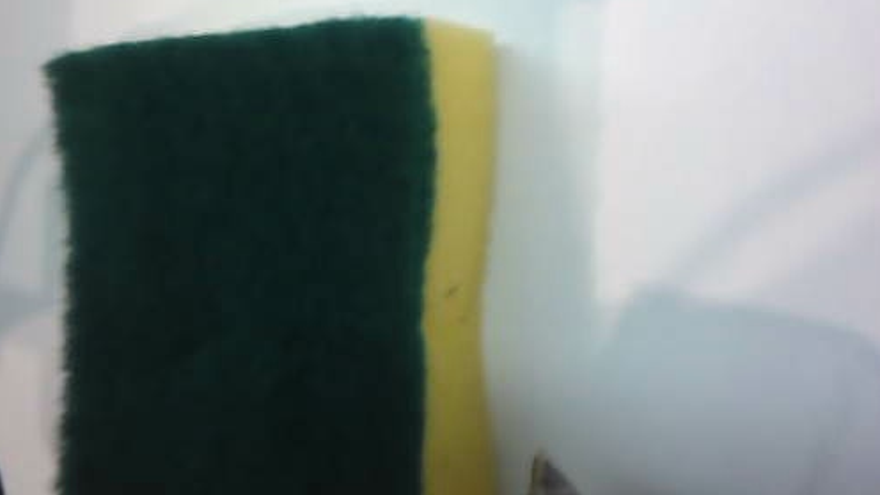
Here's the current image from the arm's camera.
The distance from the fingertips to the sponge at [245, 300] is 3 cm.
